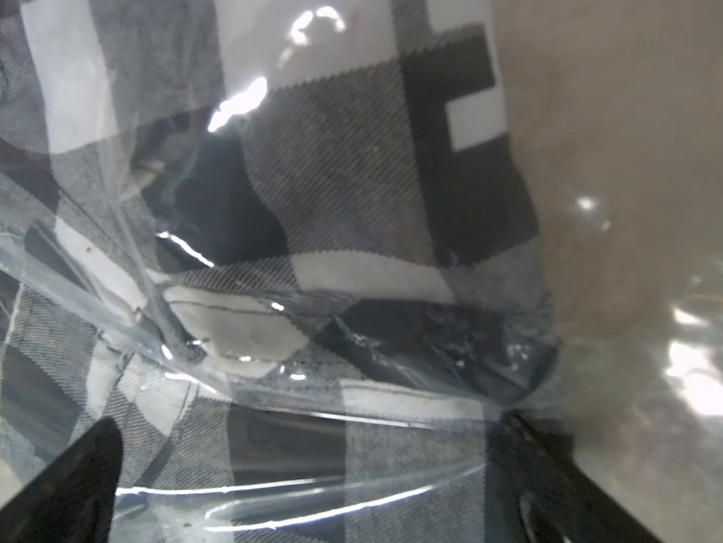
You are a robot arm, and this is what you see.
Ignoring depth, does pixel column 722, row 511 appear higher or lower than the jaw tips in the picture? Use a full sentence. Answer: In the picture, pixel column 722, row 511 appears lower than the jaw tips.
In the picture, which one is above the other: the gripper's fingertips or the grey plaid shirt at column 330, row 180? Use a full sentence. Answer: In the picture, the grey plaid shirt at column 330, row 180 is above the gripper's fingertips.
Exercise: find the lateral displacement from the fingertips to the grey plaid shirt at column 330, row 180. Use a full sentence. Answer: Laterally, the grey plaid shirt at column 330, row 180 lies away from the gripper tips by 0.004 meters right.
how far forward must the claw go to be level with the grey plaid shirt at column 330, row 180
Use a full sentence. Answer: Measured along the approach axis, the fingertips are short of the grey plaid shirt at column 330, row 180 by 0.018 meters.
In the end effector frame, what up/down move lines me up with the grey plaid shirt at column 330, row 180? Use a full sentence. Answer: Seen from the wrist camera, the grey plaid shirt at column 330, row 180 sits off the gripper axis vertically, at 0.057 meters up.
